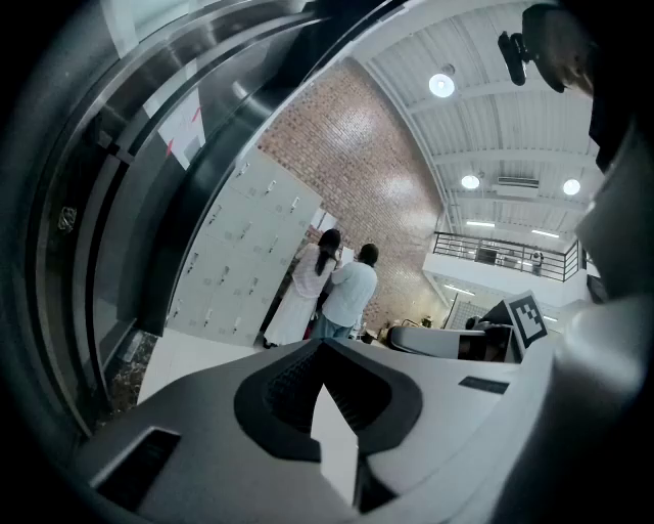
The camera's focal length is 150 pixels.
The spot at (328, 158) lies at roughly 2.00 metres from the camera.
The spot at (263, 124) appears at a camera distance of 0.97 metres.
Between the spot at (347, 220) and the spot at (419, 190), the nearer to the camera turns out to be the spot at (347, 220).
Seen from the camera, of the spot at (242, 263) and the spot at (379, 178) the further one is the spot at (379, 178).
